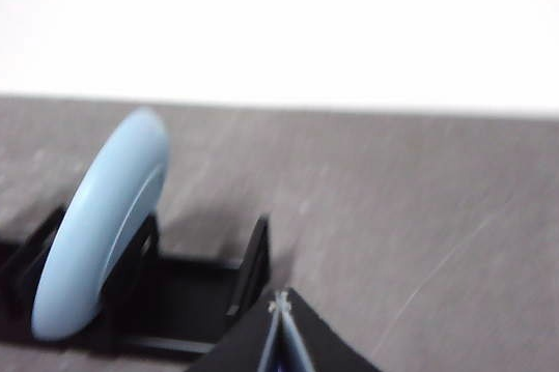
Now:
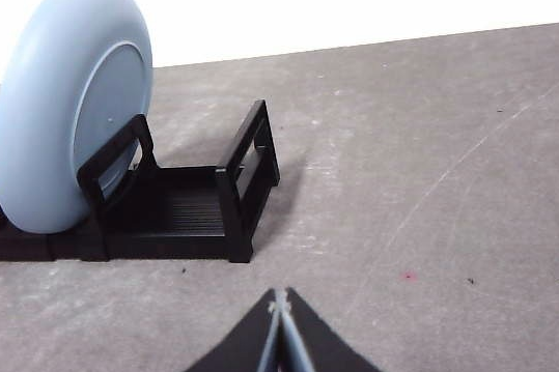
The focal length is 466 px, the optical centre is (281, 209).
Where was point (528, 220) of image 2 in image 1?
[483, 354]
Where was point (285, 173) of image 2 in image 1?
[277, 267]
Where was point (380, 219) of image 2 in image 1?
[361, 336]
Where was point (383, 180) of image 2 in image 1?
[364, 290]
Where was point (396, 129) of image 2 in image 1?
[377, 227]
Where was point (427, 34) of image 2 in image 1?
[408, 107]
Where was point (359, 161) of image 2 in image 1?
[343, 262]
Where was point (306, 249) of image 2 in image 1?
hidden
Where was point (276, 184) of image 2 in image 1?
[269, 281]
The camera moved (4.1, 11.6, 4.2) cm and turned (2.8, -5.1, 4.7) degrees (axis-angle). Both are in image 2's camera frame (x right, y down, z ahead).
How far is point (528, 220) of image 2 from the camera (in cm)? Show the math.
Same point in image 1: (483, 354)
Lens distortion: small
Corrected for the turn = (483, 354) rotated by (-2.8, 5.1, -4.7) degrees = (551, 367)
Disparity in y = 367 - 220 = 147 px
Pixels from centre = 367 - 209 = 158 px
Depth = (focal length × move down - pixels from centre × move ahead) / disparity = (466 × 11.6 - 158 × 4.2) / 147 = (5405.6 - 663.6) / 147 = 4742 / 147 = 32.3 cm
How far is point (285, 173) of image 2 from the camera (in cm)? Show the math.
Same point in image 1: (277, 267)
Lens distortion: small
Corrected for the turn = (277, 267) rotated by (-2.8, 5.1, -4.7) degrees = (324, 289)
Disparity in y = 289 - 173 = 116 px
Pixels from centre = 289 - 209 = 80 px
Depth = (focal length × move down - pixels from centre × move ahead) / disparity = (466 × 11.6 - 80 × 4.2) / 116 = (5405.6 - 336) / 116 = 5069.6 / 116 = 43.7 cm
